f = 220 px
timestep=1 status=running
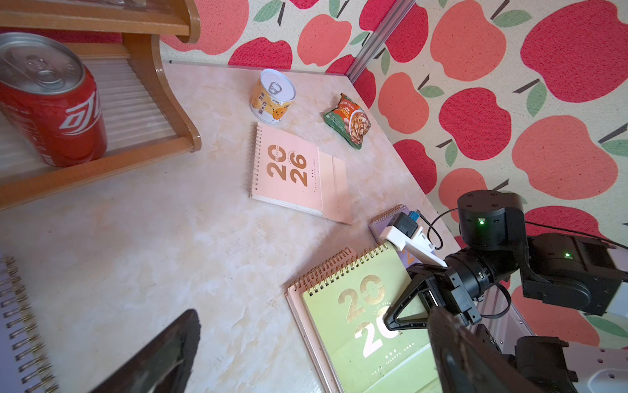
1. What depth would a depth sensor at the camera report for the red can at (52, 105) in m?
0.172 metres
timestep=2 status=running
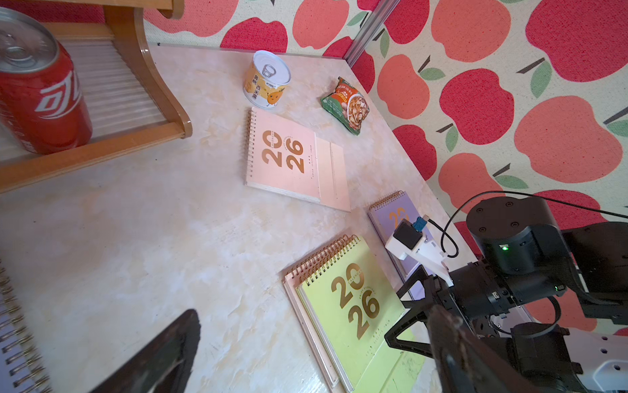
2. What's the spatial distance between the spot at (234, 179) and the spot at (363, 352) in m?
0.298 metres
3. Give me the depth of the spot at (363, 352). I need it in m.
0.321 metres
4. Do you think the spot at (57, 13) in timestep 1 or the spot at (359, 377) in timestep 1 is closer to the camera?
The spot at (57, 13) in timestep 1
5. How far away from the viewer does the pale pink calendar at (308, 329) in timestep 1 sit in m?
0.303 metres
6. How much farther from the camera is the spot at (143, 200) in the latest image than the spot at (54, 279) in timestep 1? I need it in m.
0.057 metres
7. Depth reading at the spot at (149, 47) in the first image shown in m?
0.283 metres
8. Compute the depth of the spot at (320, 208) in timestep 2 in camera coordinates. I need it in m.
0.410 metres
